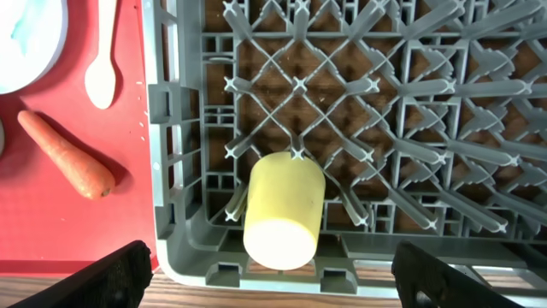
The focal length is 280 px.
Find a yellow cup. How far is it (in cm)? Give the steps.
Pixel: (285, 197)
Opposite edges: (248, 206), (321, 216)
Size in the image = sqrt((321 - 248)**2 + (216 - 206)**2) = 74 px
Actual size ~ 6.0 cm
Distance = focal length * actual size / size in the image = 280 * 6.0 / 74 = 22.7 cm
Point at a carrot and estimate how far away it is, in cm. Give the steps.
Pixel: (88, 174)
Opposite edges: (23, 127), (108, 192)
Size in the image = sqrt((108 - 23)**2 + (192 - 127)**2) = 107 px
Actual size ~ 12.3 cm
Distance = focal length * actual size / size in the image = 280 * 12.3 / 107 = 32.2 cm
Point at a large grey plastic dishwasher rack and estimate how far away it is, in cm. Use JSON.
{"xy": [467, 228], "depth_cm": 29.3}
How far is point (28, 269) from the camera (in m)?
0.347
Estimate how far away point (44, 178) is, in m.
0.331
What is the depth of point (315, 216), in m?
0.222
